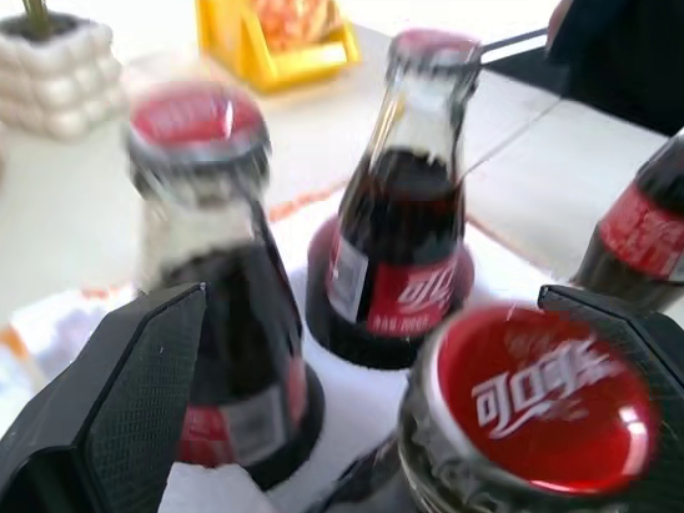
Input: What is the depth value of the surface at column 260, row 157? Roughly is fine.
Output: That's 11 cm.
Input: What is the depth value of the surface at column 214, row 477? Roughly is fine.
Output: That's 14 cm.
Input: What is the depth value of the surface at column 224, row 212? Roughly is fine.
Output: That's 12 cm.
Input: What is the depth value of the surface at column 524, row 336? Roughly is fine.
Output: That's 7 cm.
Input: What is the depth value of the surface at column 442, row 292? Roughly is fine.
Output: That's 20 cm.
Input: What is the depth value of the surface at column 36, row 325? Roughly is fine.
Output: That's 16 cm.
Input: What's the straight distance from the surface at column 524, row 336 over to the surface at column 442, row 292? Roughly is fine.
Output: About 13 cm apart.
